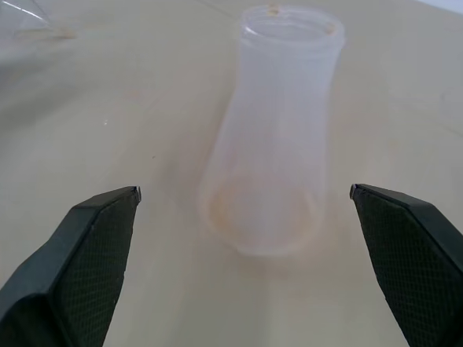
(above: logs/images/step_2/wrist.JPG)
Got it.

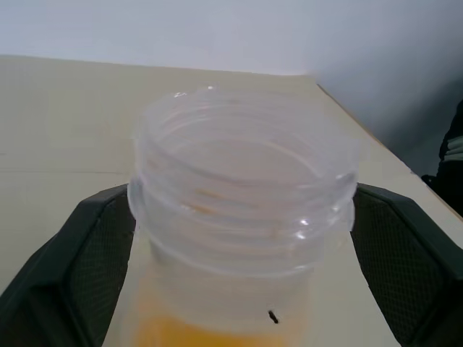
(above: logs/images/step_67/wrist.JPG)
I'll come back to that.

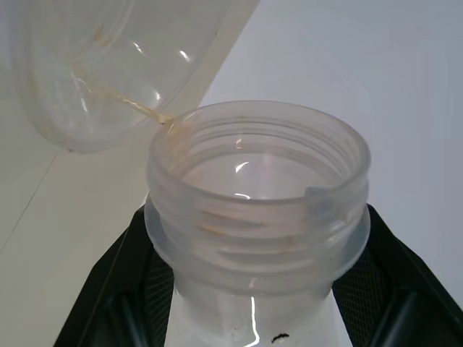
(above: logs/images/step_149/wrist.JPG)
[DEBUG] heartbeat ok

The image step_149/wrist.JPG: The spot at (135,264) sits 6.3 cm from the camera.
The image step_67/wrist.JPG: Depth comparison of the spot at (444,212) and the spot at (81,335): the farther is the spot at (444,212).
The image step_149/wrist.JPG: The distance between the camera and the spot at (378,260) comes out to 6.6 cm.
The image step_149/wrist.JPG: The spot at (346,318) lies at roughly 7.5 cm from the camera.
